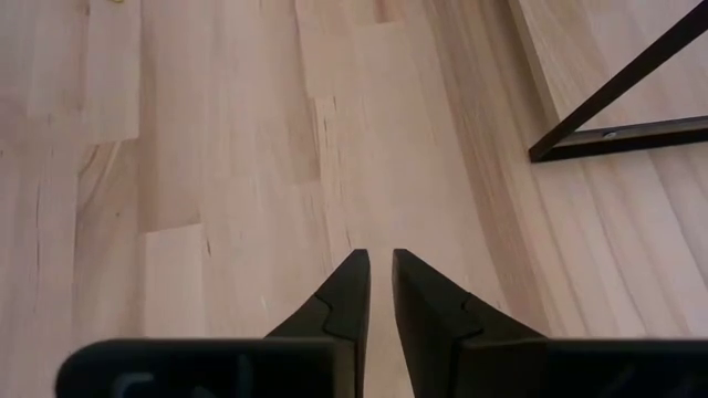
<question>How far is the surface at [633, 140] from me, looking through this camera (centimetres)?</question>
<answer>Looks like 26.8 centimetres.</answer>
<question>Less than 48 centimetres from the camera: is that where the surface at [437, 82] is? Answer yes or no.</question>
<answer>Yes</answer>
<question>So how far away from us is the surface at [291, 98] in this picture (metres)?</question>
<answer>Depth: 0.294 metres.</answer>
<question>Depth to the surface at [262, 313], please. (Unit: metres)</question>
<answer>The depth is 0.245 metres.</answer>
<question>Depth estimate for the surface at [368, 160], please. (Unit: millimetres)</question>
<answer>278 millimetres from the camera.</answer>
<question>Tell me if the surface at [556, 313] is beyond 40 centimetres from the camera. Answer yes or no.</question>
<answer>No</answer>
